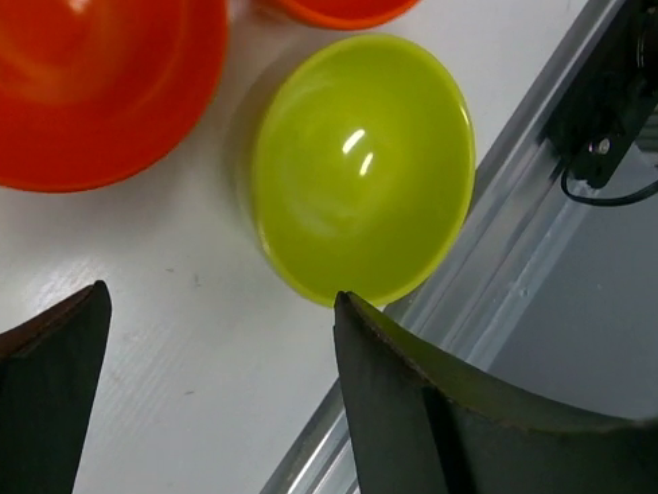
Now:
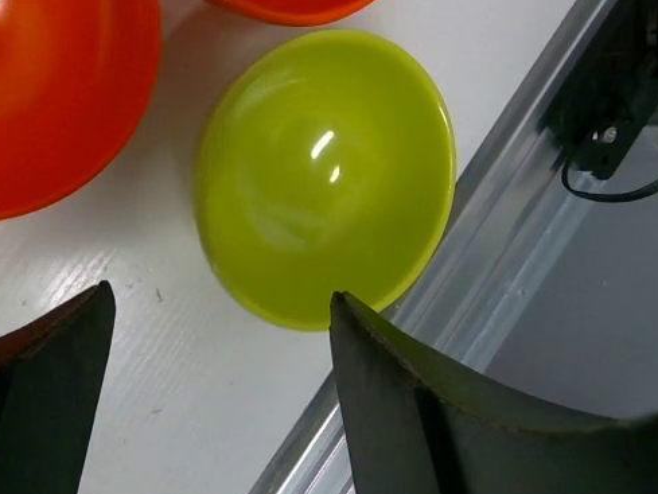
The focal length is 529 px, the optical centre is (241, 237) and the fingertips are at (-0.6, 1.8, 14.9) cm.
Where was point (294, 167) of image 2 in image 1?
[328, 161]
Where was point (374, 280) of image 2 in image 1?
[397, 269]
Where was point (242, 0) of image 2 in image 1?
[295, 3]
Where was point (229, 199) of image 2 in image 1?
[273, 187]
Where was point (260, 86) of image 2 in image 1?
[304, 85]
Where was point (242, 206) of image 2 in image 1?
[284, 194]
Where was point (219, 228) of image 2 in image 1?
[265, 214]
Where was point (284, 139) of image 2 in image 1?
[321, 135]
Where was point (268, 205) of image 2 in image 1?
[306, 195]
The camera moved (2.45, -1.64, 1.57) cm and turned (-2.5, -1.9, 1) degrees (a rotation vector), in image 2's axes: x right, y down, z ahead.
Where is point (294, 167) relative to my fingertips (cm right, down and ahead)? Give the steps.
Match in image 1: (328, 161)
Lens distortion: small
With the camera's turn undone = (328, 161) rotated by (2.5, 1.9, -1) degrees = (345, 135)
Disparity in x = 345 - 294 = 51 px
Pixels from centre = 345 - 241 = 104 px
Depth = (focal length * move right - pixels from centre * move ahead) / disparity = (529 * 2.45 - 104 * 1.57) / 51 = (1296.05 - 163.28) / 51 = 1132.77 / 51 = 22.2 cm
Right of the camera = (x - centre x) * depth / focal length = (294 - 241) * 22.2 / 529 = 2.2 cm
Down from the camera = (y - centre y) * depth / focal length = (167 - 237) * 22.2 / 529 = -2.9 cm
Offset = (right, down, depth) - fingertips = (2.2, -2.9, 22.2) - (-0.6, 1.8, 14.9) = (2.8, -4.7, 7.3) cm
Would the fingertips close on that exact spot? no
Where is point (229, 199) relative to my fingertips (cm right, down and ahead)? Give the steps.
Match in image 1: (273, 187)
Lens distortion: small
With the camera's turn undone = (273, 187) rotated by (2.5, 1.9, -1) degrees = (290, 163)
Disparity in x = 290 - 229 = 61 px
Pixels from centre = 290 - 241 = 49 px
Depth = (focal length * move right - pixels from centre * move ahead) / disparity = (529 * 2.45 - 49 * 1.57) / 61 = (1296.05 - 76.93) / 61 = 1219.12 / 61 = 20.0 cm
Right of the camera = (x - centre x) * depth / focal length = (229 - 241) * 20.0 / 529 = -0.5 cm
Down from the camera = (y - centre y) * depth / focal length = (199 - 237) * 20.0 / 529 = -1.4 cm
Offset = (right, down, depth) - fingertips = (-0.5, -1.4, 20.0) - (-0.6, 1.8, 14.9) = (0.1, -3.2, 5.1) cm
Would the fingertips close on that exact spot? no
